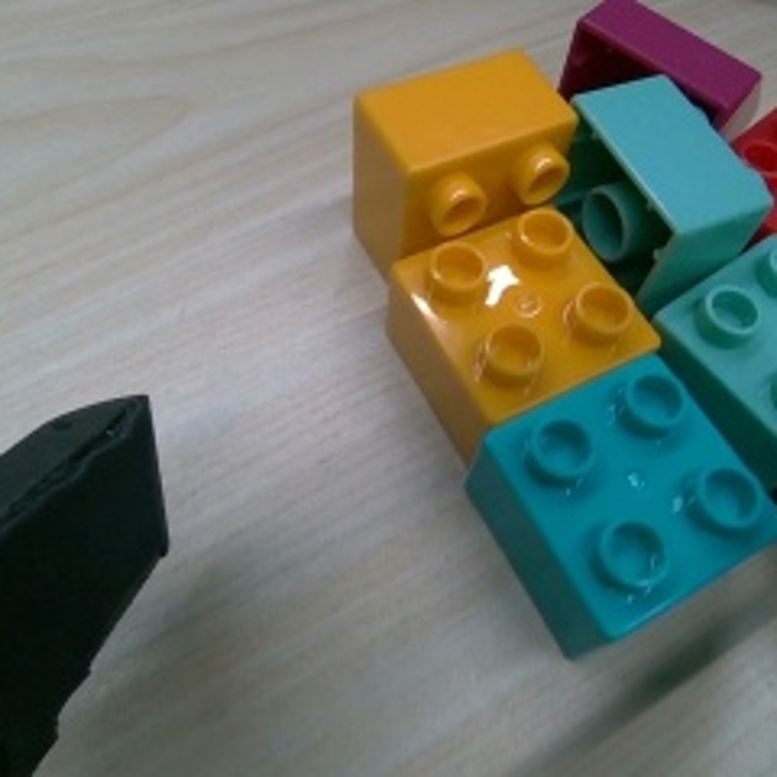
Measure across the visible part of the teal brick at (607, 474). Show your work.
Actual span: about 3.0 cm
Opposite edges: (561, 398), (681, 598)
Span in the image = sqrt((681 - 561)^2 + (598 - 398)^2) = 233 px
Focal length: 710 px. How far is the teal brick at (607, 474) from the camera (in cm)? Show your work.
Depth = focal length * actual span / span in the image = 710 * 3.0 / 233 = 9.1 cm
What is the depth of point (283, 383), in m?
0.12
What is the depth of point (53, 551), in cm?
6.7
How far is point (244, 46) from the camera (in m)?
0.16
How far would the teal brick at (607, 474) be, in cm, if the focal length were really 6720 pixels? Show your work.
Depth = focal length * actual span / span in the image = 6720 * 3.0 / 233 = 86.5 cm
